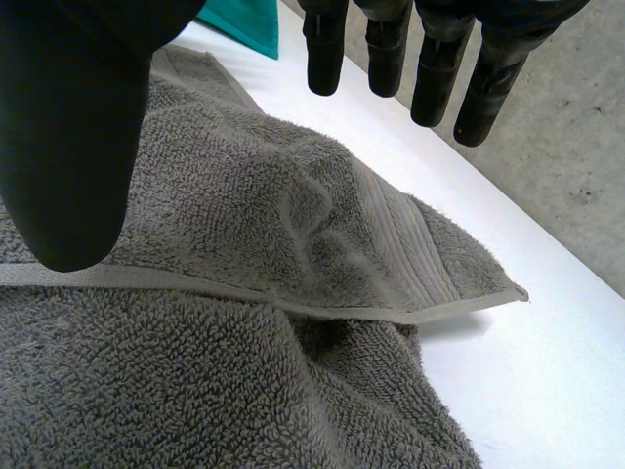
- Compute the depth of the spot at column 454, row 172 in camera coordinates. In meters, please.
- Approximately 0.564 m.
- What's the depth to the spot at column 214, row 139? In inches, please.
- Estimated at 8.1 in.
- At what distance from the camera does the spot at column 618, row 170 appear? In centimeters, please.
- Roughly 53.1 cm from the viewpoint.
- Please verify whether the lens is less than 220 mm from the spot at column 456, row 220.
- no
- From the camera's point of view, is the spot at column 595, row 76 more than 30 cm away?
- yes
